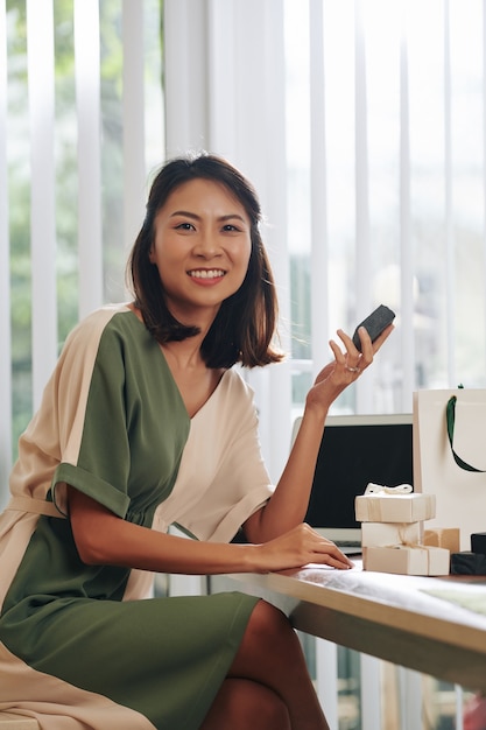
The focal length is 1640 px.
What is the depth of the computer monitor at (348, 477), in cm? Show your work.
Edges: (356, 415), (356, 547)
Physical size ~ 21.4 cm
Size in the image = 547 - 415 = 132 px
Distance = focal length * physical size / size in the image = 1640 * 21.4 / 132 = 265.9 cm
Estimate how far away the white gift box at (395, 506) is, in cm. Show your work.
Edges: (355, 508), (435, 508)
Physical size ~ 10.0 cm
Size in the image = 435 - 355 = 80 px
Distance = focal length * physical size / size in the image = 1640 * 10.0 / 80 = 205.0 cm
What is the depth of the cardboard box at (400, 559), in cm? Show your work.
Edges: (362, 558), (449, 562)
Physical size ~ 10.6 cm
Size in the image = sqrt((449 - 362)**2 + (562 - 558)**2) = 87 px
Distance = focal length * physical size / size in the image = 1640 * 10.6 / 87 = 199.8 cm
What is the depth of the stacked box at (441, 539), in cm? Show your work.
Edges: (422, 540), (460, 540)
Physical size ~ 4.9 cm
Size in the image = 460 - 422 = 38 px
Distance = focal length * physical size / size in the image = 1640 * 4.9 / 38 = 211.5 cm
